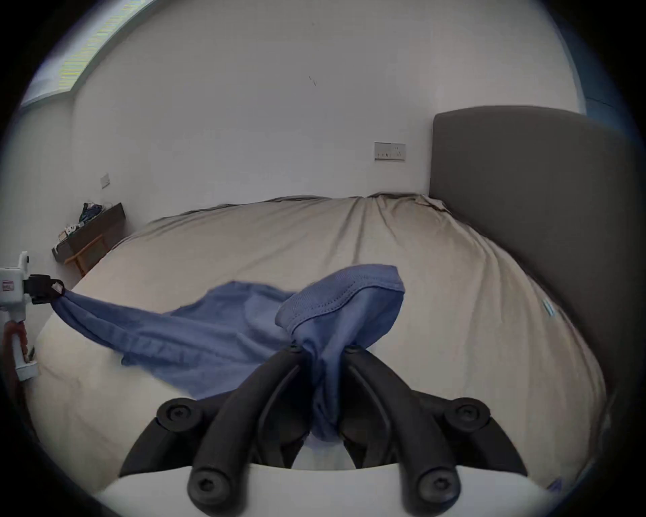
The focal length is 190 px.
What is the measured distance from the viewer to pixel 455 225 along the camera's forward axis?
2.089 ft

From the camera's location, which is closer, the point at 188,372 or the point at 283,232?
the point at 188,372

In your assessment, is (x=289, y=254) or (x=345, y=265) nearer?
(x=345, y=265)

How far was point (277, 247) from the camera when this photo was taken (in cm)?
55.1

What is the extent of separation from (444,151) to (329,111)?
0.60 metres

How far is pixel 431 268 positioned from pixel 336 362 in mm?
423

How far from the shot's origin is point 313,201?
963 mm

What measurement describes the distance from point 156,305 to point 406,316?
22.23 inches

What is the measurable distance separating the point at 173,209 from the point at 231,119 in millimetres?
716

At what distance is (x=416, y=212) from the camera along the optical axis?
76.3 centimetres

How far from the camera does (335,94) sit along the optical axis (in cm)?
72.0

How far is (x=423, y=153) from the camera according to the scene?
2.871ft

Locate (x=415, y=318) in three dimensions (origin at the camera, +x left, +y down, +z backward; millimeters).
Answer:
(-162, 105, -302)

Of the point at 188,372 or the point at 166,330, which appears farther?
the point at 166,330

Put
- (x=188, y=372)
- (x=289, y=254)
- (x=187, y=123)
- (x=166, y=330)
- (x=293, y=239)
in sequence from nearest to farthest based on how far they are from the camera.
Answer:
1. (x=188, y=372)
2. (x=166, y=330)
3. (x=289, y=254)
4. (x=293, y=239)
5. (x=187, y=123)

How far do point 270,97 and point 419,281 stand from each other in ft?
3.42

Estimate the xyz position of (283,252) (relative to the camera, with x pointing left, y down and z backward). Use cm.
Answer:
(11.0, -1.7, -52.1)

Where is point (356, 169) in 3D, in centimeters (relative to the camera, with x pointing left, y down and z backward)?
(-18.1, -48.0, -94.8)

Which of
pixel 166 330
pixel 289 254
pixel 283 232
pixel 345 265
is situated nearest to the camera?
pixel 166 330

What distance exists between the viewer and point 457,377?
7.73 inches

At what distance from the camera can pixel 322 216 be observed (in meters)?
0.75

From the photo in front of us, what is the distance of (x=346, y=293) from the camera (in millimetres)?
106

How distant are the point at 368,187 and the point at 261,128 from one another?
0.66 m
